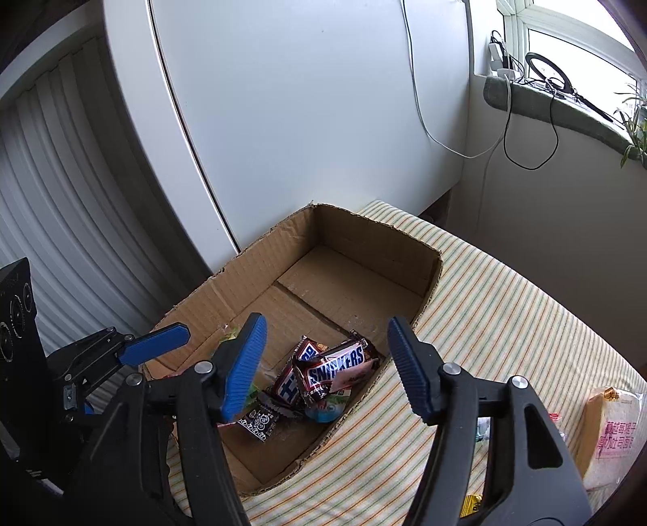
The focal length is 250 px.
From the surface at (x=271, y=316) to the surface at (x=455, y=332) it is 7 inches.
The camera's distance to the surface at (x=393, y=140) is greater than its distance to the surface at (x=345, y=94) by 4 inches.
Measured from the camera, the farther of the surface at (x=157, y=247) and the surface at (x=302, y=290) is the surface at (x=157, y=247).
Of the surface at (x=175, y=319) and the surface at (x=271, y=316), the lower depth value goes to the surface at (x=175, y=319).
